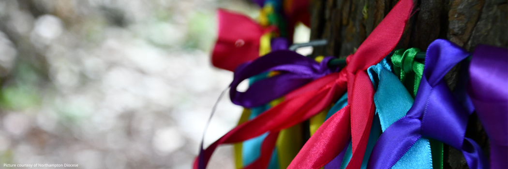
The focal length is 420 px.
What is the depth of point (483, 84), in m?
0.215
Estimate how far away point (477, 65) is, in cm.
21.6
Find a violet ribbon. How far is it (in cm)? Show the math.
Position in the image: (277, 82)
Edges: (229, 92), (333, 57)
Size in pixels = sqrt((333 - 229)^2 + (92 - 57)^2) = 110 px
Real size ≈ 8.8 cm
Distance = focal length * real size / size in pixels = 420 * 8.8 / 110 = 33.6 cm
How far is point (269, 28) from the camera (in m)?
0.486
